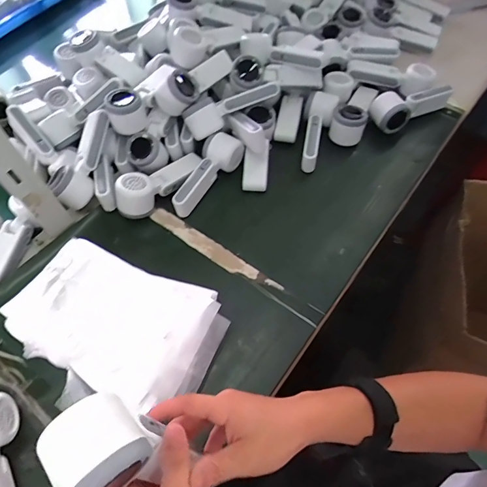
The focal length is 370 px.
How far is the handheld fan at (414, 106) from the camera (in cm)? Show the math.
Edge pixels: (375, 124), (449, 85)
True span ≈ 15.9 cm
Apparent span = sqrt((449 - 375)^2 + (124 - 85)^2) = 84 px
Depth = focal length * true span / apparent span = 370 * 15.9 / 84 = 70.0 cm
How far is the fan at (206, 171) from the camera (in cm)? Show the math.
Edge pixels: (231, 135), (181, 218)
True span ≈ 16.4 cm
Apparent span = sqrt((231 - 181)^2 + (218 - 135)^2) = 97 px
Depth = focal length * true span / apparent span = 370 * 16.4 / 97 = 62.6 cm
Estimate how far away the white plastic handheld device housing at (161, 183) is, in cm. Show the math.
Edge pixels: (114, 187), (201, 160)
True span ≈ 15.2 cm
Apparent span = sqrt((201 - 114)^2 + (187 - 160)^2) = 91 px
Depth = focal length * true span / apparent span = 370 * 15.2 / 91 = 61.8 cm
